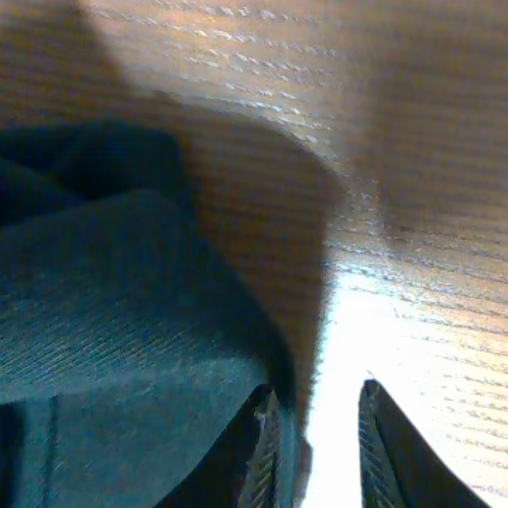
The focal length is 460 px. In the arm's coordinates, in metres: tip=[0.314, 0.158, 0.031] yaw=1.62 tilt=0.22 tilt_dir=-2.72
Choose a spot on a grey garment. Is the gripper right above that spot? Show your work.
Grey garment: at (75, 345)
Where the gripper would land: (326, 339)
Offset right in the image ≈ -0.041 m
Offset up in the image ≈ 0.021 m
Image right, in the arm's axes = (cos(yaw), sin(yaw)) = (cos(1.62), sin(1.62)) = (-0.049, 0.999)
Image up, in the arm's axes = (-sin(yaw), cos(yaw)) = (-0.999, -0.049)
Move = offset right × image right + offset up × image up = -0.041 × (-0.049, 0.999) + 0.021 × (-0.999, -0.049) = (-0.019, -0.042) m
Target = tip + move = (0.314, 0.158) + (-0.019, -0.042) = (0.295, 0.116) m
Distance to move = √((-0.019)² + (-0.042)²) = 0.046 m
Lined up (within 0.02 m)? 0.046 ≥ 0.02, so no
